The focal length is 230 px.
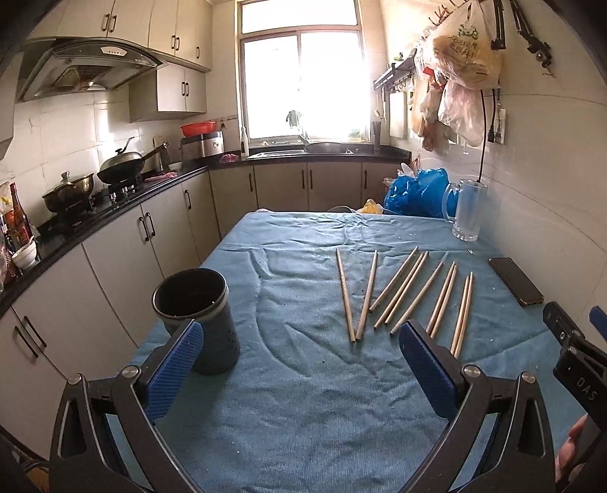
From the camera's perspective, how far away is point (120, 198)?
86.6 cm

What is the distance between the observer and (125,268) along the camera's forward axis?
0.816m

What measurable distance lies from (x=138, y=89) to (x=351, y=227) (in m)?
1.763

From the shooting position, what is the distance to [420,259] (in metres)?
0.424

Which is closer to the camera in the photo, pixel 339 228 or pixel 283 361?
pixel 283 361

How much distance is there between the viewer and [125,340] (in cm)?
77.0

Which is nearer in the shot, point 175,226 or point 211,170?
point 175,226

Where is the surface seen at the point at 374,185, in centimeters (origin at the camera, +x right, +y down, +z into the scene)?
(49.7, -46.3, 147.9)

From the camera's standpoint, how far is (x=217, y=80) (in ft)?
5.325

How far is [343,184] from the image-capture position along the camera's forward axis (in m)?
1.504

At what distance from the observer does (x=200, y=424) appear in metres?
0.171

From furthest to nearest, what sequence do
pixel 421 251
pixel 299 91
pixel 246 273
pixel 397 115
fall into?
1. pixel 299 91
2. pixel 397 115
3. pixel 421 251
4. pixel 246 273

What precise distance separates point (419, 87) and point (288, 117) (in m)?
1.073

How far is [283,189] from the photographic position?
157.0 cm

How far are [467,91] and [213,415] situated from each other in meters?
1.033

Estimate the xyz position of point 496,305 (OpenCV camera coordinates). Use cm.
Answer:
(33.9, 9.0, 29.3)

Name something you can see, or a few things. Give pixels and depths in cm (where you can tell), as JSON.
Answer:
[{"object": "phone", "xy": [516, 281]}, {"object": "bright window", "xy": [300, 83]}, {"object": "dark holder", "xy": [201, 319]}, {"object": "blue cloth", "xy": [304, 398], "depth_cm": 20.7}, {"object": "wok", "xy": [121, 167], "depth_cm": 90.3}, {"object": "glass mug", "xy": [467, 212]}]

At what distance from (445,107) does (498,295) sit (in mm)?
662
